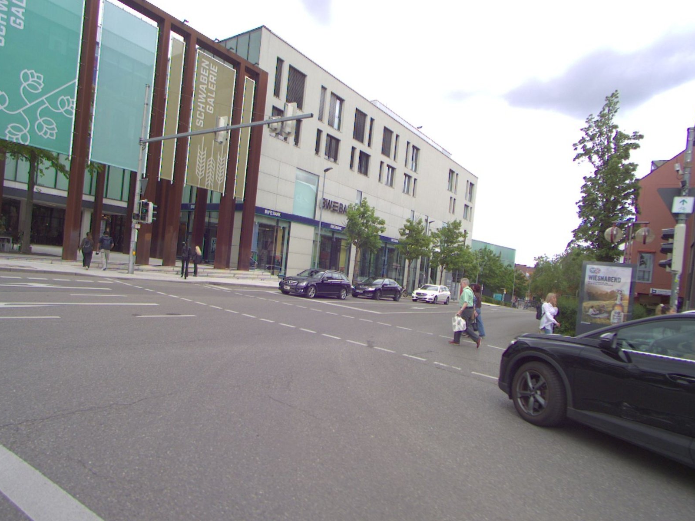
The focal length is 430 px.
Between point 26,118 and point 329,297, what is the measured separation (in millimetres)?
15667

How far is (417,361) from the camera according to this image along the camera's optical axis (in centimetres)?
832

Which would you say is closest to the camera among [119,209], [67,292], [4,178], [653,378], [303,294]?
[653,378]

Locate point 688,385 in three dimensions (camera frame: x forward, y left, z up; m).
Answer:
(4.01, -3.07, -1.09)

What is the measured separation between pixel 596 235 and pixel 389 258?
1292 inches

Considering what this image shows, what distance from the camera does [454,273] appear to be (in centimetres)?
5597

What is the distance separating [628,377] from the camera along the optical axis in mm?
4471

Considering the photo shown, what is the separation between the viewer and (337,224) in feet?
130

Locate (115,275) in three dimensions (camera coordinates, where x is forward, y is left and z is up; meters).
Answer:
(17.01, 9.46, -0.61)

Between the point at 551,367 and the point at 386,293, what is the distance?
22.3 m

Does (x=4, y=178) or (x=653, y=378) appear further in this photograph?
(x=4, y=178)

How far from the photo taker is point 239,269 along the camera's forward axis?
27.7 m

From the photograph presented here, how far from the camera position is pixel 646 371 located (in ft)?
14.3

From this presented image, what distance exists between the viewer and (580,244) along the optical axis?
80.8 ft

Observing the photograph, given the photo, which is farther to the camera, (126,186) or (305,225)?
(126,186)

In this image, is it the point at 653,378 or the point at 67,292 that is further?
the point at 67,292

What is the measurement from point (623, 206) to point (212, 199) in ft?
88.0

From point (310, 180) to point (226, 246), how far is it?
1411 centimetres

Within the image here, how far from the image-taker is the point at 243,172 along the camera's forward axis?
1076 inches

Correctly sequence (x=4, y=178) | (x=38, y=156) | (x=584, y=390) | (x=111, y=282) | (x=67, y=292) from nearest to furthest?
1. (x=584, y=390)
2. (x=67, y=292)
3. (x=111, y=282)
4. (x=38, y=156)
5. (x=4, y=178)

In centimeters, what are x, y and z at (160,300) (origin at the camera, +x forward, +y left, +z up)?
(1208, 539, -111)

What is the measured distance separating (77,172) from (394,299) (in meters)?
19.5

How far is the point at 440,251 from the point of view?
59861 millimetres
